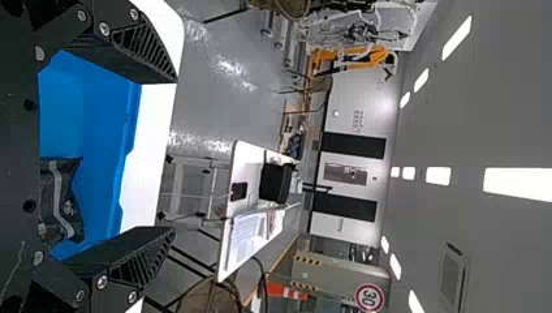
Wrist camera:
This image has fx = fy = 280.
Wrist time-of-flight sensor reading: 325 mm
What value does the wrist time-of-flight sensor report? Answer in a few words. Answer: 325 mm
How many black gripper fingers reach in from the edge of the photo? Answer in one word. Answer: Two
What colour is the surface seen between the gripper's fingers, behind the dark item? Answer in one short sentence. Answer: The surface is blue.
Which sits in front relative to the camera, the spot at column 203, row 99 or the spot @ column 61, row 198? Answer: The spot @ column 61, row 198.
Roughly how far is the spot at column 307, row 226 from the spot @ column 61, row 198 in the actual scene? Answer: 9.09 meters.
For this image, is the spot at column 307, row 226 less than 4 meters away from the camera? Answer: No.
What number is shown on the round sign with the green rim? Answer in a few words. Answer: The rim is red; it shows 30.
